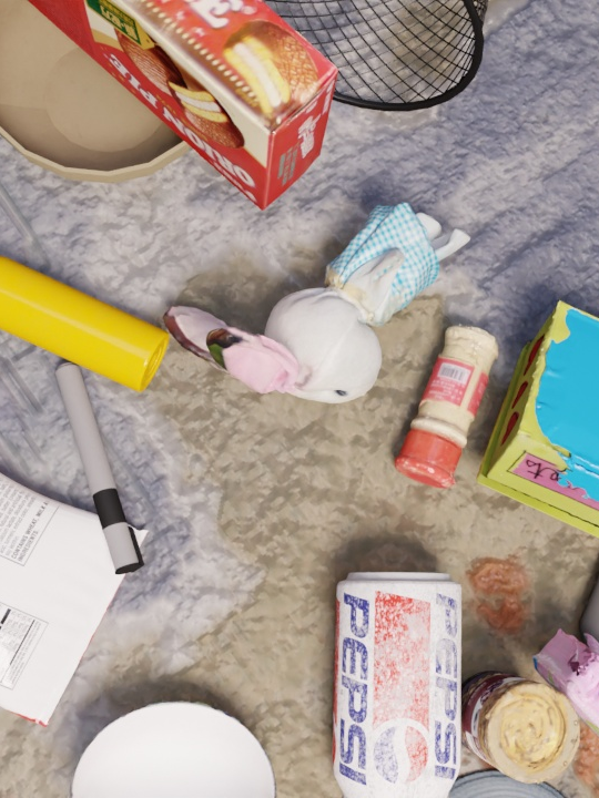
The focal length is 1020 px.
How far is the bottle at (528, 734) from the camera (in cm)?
62.3
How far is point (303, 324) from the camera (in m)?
0.618
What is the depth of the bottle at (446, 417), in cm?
68.5
